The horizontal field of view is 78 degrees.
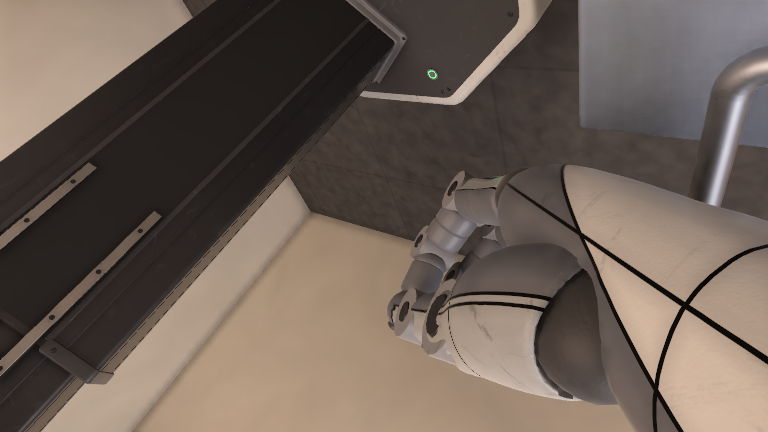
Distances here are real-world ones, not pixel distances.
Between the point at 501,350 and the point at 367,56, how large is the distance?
0.713 metres

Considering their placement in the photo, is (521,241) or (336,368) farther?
(336,368)

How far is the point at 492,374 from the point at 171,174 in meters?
0.558

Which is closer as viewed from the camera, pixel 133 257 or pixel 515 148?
pixel 133 257

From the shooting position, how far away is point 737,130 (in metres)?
0.110

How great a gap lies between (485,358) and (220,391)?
1.767 m

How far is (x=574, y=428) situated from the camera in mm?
1247

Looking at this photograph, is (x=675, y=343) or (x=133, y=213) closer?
(x=675, y=343)

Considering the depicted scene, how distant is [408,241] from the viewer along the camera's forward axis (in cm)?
186.0

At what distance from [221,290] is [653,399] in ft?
6.301

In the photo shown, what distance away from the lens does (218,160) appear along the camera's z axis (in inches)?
23.73

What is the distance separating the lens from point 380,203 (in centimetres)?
176.8

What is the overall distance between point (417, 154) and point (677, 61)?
4.298 ft

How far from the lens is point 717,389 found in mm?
54

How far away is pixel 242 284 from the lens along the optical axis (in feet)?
6.307

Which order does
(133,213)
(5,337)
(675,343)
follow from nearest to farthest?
(675,343), (5,337), (133,213)

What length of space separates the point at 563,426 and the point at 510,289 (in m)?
1.368

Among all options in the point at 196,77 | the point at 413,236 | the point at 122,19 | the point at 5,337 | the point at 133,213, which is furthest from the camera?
the point at 413,236

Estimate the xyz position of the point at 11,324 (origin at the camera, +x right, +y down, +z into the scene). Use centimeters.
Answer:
(-37.2, 10.8, 47.1)

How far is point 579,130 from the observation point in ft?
3.467

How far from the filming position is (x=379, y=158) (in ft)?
5.090

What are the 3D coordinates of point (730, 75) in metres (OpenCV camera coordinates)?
(0.075, -0.030, 0.102)

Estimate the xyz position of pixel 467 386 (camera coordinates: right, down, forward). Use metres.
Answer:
(0.249, 0.508, 1.407)
